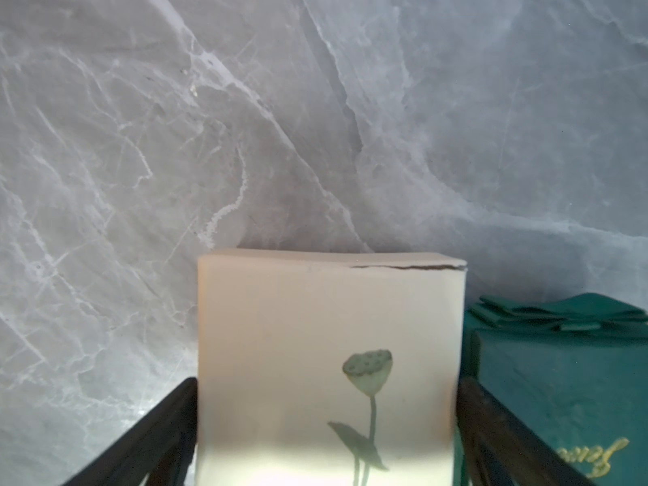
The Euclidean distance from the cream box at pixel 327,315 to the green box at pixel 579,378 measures 9.3 centimetres.
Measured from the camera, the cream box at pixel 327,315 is 8.7 centimetres away.
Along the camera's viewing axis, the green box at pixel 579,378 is 9.6 centimetres out.
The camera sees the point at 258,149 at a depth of 11.8 centimetres.
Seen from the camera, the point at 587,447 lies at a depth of 9.9 centimetres.
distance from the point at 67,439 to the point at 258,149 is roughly 14.4 centimetres
